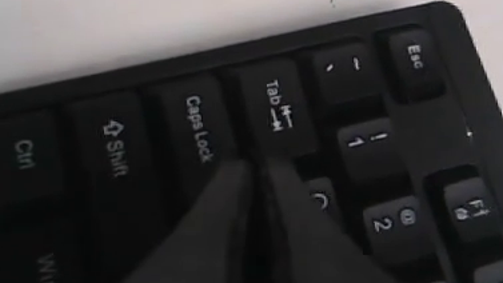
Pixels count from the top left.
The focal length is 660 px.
1. Work out how far left or right the keyboard at (x=39, y=191) is from the claw. (in centimeters) Number only. Use signs: + is right.
-4.4
2. Measured only along the gripper's pointing direction, how far away from the fingertips is the keyboard at (x=39, y=191), in centimeters? Number only.
2.0
